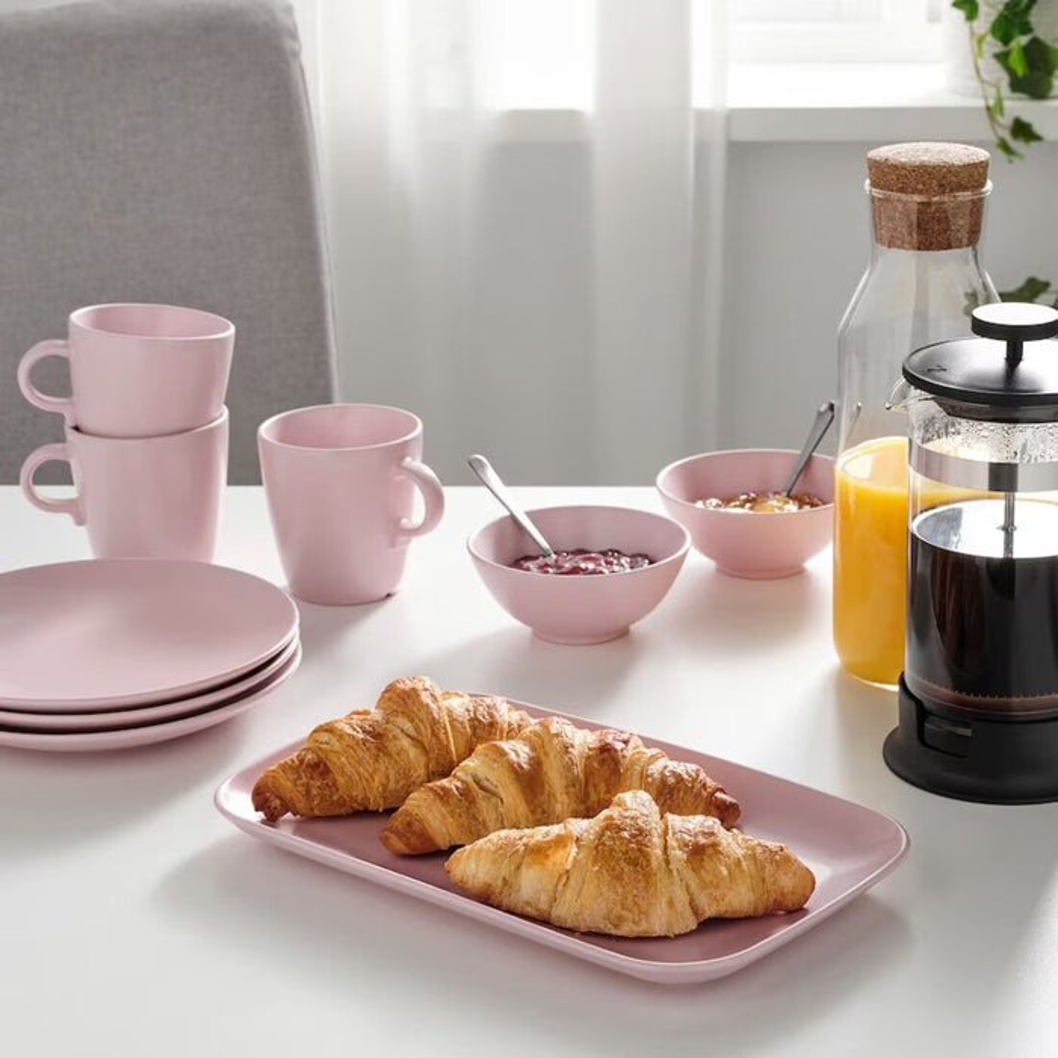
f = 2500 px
Q: will need to grip the pink mug at pixel (138, 369), how wide is it
A: About 0.07 m.
Q: need width of the croissant at pixel (632, 872)
A: 0.06 m or so.
Q: In the real world, how long is the glass carafe at pixel (869, 366)?
A: Maybe 0.27 m.
Q: Could you estimate how far the pink bowl at pixel (581, 593) is from the camera?
A: Around 1.31 m.
Q: Is the pink plate at pixel (662, 962) bigger than the croissant at pixel (632, 872), or the other way around?
A: It'd be the pink plate.
Q: How long is the pink mug at pixel (138, 369) in actual size?
A: Estimated 0.12 m.
Q: Roughly how long would you say the pink bowl at pixel (581, 593) is?
A: around 0.11 m
